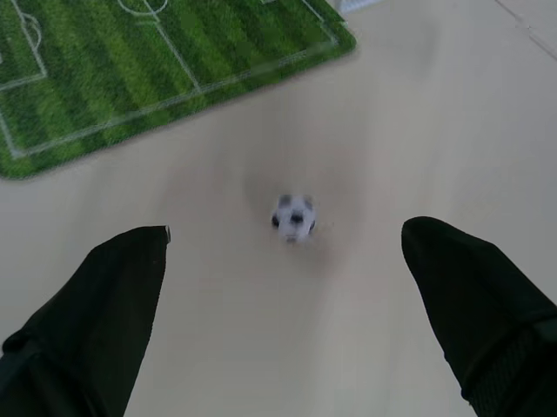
Prompt: For this photo, is the spot at pixel [329, 30] or the spot at pixel [312, 201] closer to the camera?
Response: the spot at pixel [312, 201]

Prompt: The spot at pixel [312, 201] is how far from the spot at pixel [329, 30]?
Response: 14.1 centimeters

Prompt: How far apart, point to point, are the spot at pixel [440, 234] and the spot at pixel [342, 374]?
Response: 9.2 centimeters

Prompt: The spot at pixel [347, 154] is how far from the camera?
Response: 19.8 centimeters

Prompt: Give me the depth of the spot at pixel [342, 374].
Response: 14.7 centimeters

Prompt: Is the spot at pixel [318, 35] farther from the camera than the spot at pixel [440, 234]? (Y/N)
Response: Y

Prompt: Depth to the spot at pixel [137, 267], please.
Response: 7.8 centimeters

